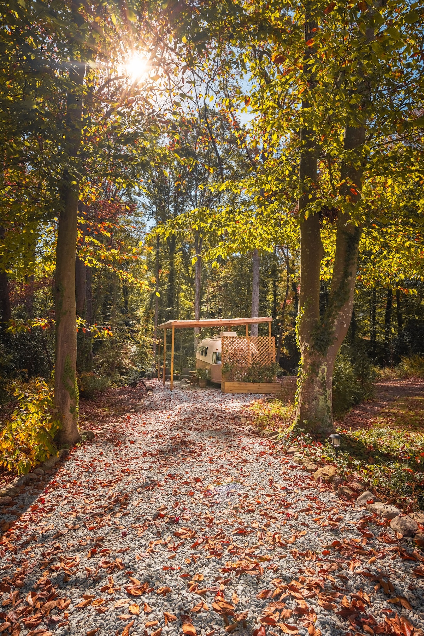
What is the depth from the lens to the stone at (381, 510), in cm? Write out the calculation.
Edges: (366, 505), (399, 514)
True size across the line of sight ≈ 32.4 cm
Size in the image = √((399 − 366)² + (514 − 505)²) = 34 px
Focal length ≈ 330 px
Distance from the camera = focal length × true size / size in the image = 330 × 32.4 / 34 = 314.5 cm
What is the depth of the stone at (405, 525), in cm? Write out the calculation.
Edges: (392, 519), (416, 531)
True size across the line of sight ≈ 23.5 cm
Size in the image = √((416 − 392)² + (531 − 519)²) = 27 px
Distance from the camera = focal length × true size / size in the image = 330 × 23.5 / 27 = 287.2 cm
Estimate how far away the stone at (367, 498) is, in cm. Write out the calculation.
Edges: (356, 503), (377, 497)
True size across the line of sight ≈ 22.0 cm
Size in the image = √((377 − 356)² + (503 − 497)²) = 22 px
Distance from the camera = focal length × true size / size in the image = 330 × 22.0 / 22 = 330.0 cm
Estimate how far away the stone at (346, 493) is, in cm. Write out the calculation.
Edges: (338, 486), (356, 498)
True size across the line of sight ≈ 23.8 cm
Size in the image = √((356 − 338)² + (498 − 486)²) = 22 px
Distance from the camera = focal length × true size / size in the image = 330 × 23.8 / 22 = 357.0 cm
